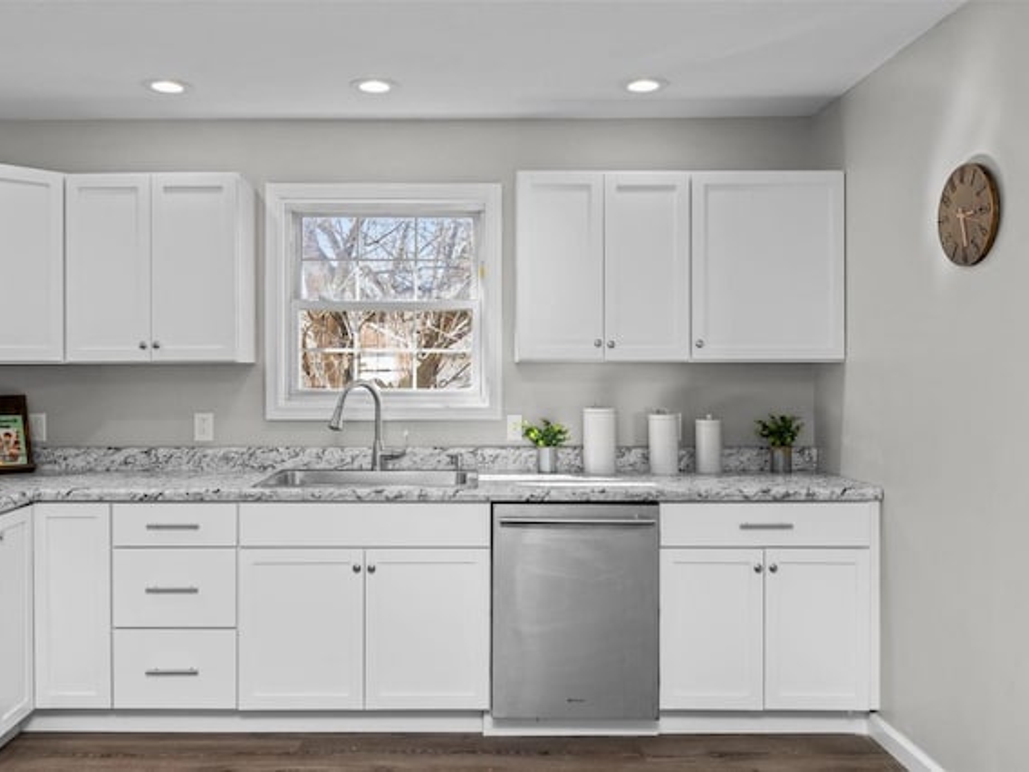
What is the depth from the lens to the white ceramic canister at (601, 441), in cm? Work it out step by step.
Edge pixels: (599, 407), (599, 475)
Actual size parallel to the image plane ≈ 27.9 cm
Size in pixels = 475 − 407 = 68 px
Focal length ≈ 830 px
Depth = focal length × actual size ÷ size in pixels = 830 × 27.9 ÷ 68 = 340.5 cm
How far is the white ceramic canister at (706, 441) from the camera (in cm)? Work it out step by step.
Edge pixels: (708, 414), (708, 475)
Actual size parallel to the image plane ≈ 24.8 cm
Size in pixels = 475 − 414 = 61 px
Depth = focal length × actual size ÷ size in pixels = 830 × 24.8 ÷ 61 = 337.4 cm
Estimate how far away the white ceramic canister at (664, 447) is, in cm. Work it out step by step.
Edge pixels: (664, 411), (664, 475)
Actual size parallel to the image plane ≈ 26.1 cm
Size in pixels = 475 − 411 = 64 px
Depth = focal length × actual size ÷ size in pixels = 830 × 26.1 ÷ 64 = 338.5 cm
